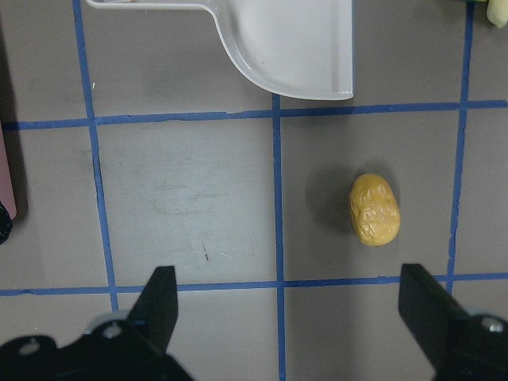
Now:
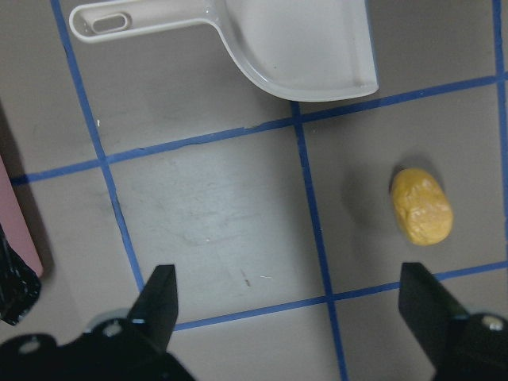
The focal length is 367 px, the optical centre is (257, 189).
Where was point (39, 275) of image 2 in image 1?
[12, 217]
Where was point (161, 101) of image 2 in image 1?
[154, 76]
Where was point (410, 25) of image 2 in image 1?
[390, 45]
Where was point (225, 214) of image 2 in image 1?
[196, 189]
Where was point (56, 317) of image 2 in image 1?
[21, 261]
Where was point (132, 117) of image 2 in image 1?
[125, 86]
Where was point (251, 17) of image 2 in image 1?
[247, 12]
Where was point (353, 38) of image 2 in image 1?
[336, 47]
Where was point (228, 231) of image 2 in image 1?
[197, 205]
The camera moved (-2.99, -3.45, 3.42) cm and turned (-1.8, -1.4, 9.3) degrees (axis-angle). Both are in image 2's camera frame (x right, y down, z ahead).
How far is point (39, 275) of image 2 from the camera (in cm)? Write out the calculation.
In image 1: (12, 217)
Lens distortion: small
With the camera's turn undone = (12, 217) rotated by (1.8, 1.4, -9.3) degrees = (32, 243)
Parallax in y = 243 - 275 = -32 px
Pixels from centre = 243 - 189 = 54 px
Depth = (focal length * move down - pixels from centre * move ahead) / parallax = (367 * (-3.45) - 54 * 3.42) / (-32) = (-1266.15 - 184.68) / (-32) = -1450.83 / (-32) = 45.3 cm
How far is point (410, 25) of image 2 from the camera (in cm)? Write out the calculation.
In image 1: (390, 45)
Lens distortion: small
With the camera's turn undone = (390, 45) rotated by (1.8, 1.4, -9.3) degrees = (375, 9)
Parallax in x = 375 - 410 = -35 px
Pixels from centre = 375 - 257 = 118 px
Depth = (focal length * move right - pixels from centre * move ahead) / parallax = (367 * (-2.99) - 118 * 3.42) / (-35) = (-1097.33 - 403.56) / (-35) = -1500.89 / (-35) = 42.9 cm
